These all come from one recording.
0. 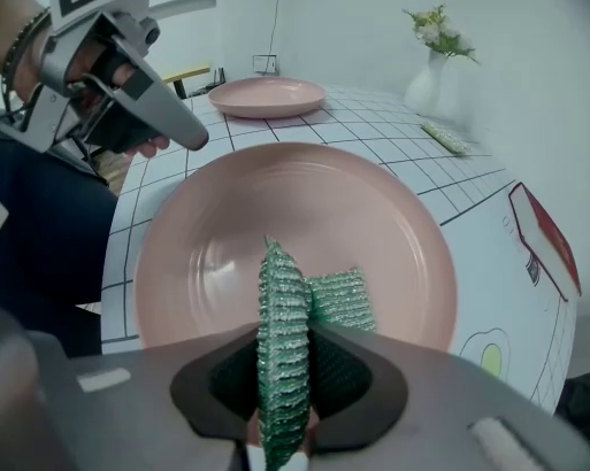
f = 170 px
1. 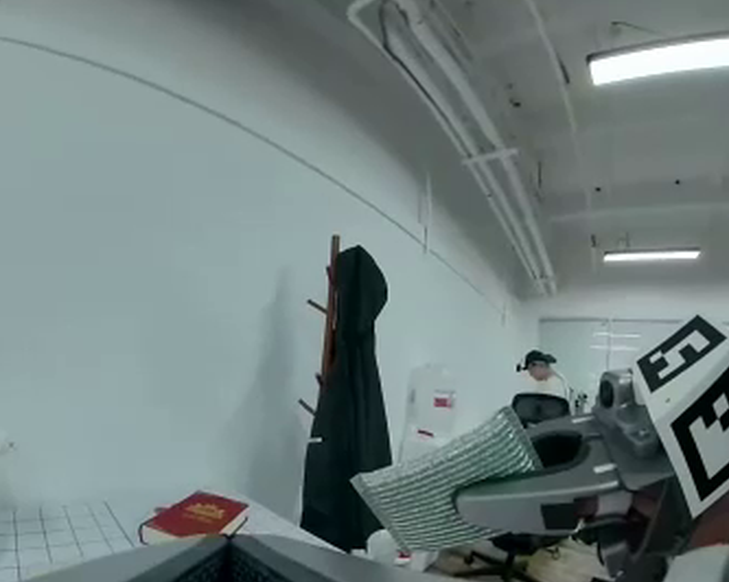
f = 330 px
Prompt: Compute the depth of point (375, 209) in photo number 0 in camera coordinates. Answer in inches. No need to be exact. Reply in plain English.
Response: By my estimate, point (375, 209) in photo number 0 is 7 in from the camera.

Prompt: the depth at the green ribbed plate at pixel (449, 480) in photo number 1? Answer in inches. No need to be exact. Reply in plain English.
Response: Seen from the camera, the green ribbed plate at pixel (449, 480) in photo number 1 lies at a depth of 8 in.

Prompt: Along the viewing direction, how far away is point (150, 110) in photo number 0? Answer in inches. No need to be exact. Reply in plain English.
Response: Measured from the camera, point (150, 110) in photo number 0 is 3 in away.

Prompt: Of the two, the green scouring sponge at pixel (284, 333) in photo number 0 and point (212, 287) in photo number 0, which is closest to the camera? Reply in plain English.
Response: Depth-wise, of the green scouring sponge at pixel (284, 333) in photo number 0 and point (212, 287) in photo number 0, the nearer is the green scouring sponge at pixel (284, 333) in photo number 0.

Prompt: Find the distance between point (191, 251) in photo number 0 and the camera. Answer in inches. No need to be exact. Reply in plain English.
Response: In camera coordinates, point (191, 251) in photo number 0 has a depth of 5 in.

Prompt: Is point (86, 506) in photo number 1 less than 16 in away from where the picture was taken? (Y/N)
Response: N

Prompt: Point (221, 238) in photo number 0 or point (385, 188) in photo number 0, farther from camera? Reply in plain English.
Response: Ranking point (221, 238) in photo number 0 and point (385, 188) in photo number 0 by depth, the farther comes out as point (385, 188) in photo number 0.

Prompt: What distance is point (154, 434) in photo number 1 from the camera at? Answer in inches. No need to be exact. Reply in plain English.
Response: Point (154, 434) in photo number 1 sits 30 in from the camera.

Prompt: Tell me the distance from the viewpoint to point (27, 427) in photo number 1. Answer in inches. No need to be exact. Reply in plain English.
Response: Measured from the camera, point (27, 427) in photo number 1 is 18 in away.

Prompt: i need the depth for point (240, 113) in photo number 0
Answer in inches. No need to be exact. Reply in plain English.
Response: Relative to the camera, point (240, 113) in photo number 0 sits at a depth of 10 in.

